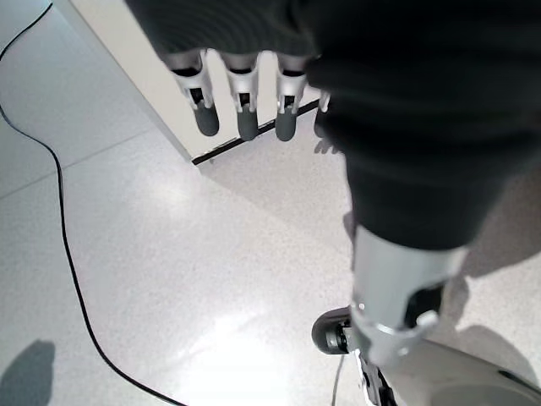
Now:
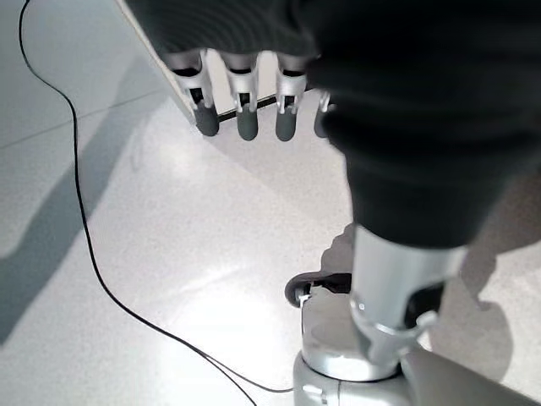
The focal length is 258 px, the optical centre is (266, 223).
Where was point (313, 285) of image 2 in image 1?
[344, 326]
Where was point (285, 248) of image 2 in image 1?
[306, 284]
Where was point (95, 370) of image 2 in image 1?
out of view
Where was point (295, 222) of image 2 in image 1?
[312, 254]
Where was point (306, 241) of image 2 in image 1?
[328, 274]
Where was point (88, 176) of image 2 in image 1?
[76, 230]
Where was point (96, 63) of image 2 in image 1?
[78, 109]
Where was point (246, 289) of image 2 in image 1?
[268, 339]
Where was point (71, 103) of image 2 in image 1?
[54, 153]
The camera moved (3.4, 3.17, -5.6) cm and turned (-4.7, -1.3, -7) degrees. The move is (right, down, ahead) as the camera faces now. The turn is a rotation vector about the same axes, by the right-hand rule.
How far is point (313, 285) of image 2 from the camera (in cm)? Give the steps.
In image 1: (344, 326)
Lens distortion: small
With the camera's turn undone = (344, 326) rotated by (4.7, 1.3, 7) degrees = (336, 312)
Shift in y = 312 − 285 = 27 px
Pixels from centre = 312 − 223 = 89 px
Depth = (focal length × move down − pixels from centre × move ahead) / shift = (258 × 3.17 − 89 × (-5.6)) / 27 = (817.86 − (-498.4)) / 27 = 1316.26 / 27 = 48.8 cm
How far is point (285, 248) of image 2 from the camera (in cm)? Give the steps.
In image 1: (306, 284)
Lens distortion: small
With the camera's turn undone = (306, 284) rotated by (4.7, 1.3, 7) degrees = (305, 267)
Shift in x = 305 − 285 = 20 px
Pixels from centre = 305 − 266 = 39 px
Depth = (focal length × move right − pixels from centre × move ahead) / shift = (258 × 3.4 − 39 × (-5.6)) / 20 = (877.2 − (-218.4)) / 20 = 1095.6 / 20 = 54.8 cm
